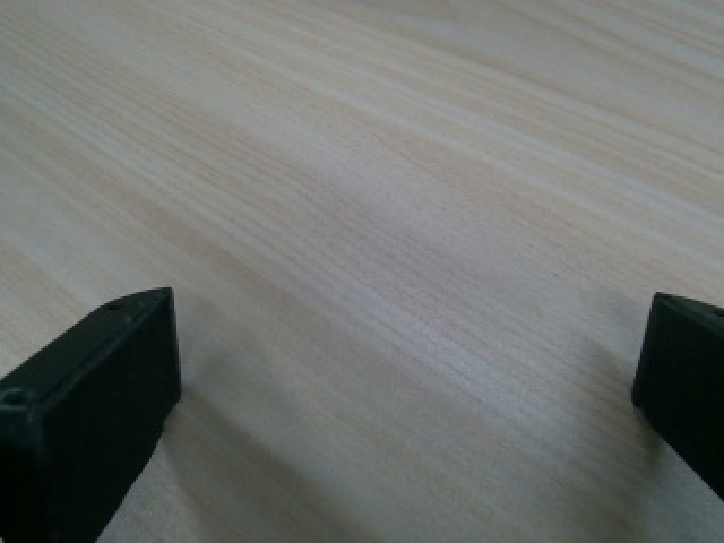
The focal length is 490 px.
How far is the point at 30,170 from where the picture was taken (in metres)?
0.12

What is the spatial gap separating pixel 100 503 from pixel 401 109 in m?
0.11

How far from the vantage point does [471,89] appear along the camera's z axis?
138 millimetres

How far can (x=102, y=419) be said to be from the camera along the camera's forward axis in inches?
2.38

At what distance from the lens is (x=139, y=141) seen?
0.13 m

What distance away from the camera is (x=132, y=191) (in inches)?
4.80

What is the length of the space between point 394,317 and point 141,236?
63mm

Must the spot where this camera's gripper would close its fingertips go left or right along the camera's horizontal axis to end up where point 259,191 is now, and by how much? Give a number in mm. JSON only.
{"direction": "left", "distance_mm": 33}

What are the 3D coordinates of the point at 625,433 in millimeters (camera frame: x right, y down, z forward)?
(51, 32, 96)

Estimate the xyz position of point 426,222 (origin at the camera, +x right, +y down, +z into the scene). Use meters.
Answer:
(0.015, -0.012, 0.118)

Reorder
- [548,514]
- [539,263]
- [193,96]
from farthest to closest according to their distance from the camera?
[193,96]
[539,263]
[548,514]

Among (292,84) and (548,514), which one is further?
(292,84)

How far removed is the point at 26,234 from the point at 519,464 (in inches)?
4.79

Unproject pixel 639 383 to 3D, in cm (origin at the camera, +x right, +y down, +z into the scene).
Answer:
(5.3, 2.2, 9.5)

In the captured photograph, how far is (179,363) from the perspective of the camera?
0.10 meters

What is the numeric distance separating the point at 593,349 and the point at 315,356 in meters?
0.06

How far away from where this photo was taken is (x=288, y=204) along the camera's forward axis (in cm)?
12.0

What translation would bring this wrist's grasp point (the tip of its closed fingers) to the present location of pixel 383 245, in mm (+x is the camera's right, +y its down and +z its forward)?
(-3, -13, 2)

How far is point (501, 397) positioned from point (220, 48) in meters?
0.12

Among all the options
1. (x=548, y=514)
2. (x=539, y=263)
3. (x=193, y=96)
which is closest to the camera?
(x=548, y=514)

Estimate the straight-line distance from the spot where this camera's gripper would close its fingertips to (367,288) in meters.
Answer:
0.007

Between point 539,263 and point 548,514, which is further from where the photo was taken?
point 539,263

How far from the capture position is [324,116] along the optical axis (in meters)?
0.13

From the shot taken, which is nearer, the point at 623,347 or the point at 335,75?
the point at 623,347

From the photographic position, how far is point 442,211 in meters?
0.12

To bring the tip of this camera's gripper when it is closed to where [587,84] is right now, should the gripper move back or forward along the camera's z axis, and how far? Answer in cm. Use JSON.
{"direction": "forward", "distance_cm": 2.6}

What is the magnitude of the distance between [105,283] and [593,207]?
4.58 inches
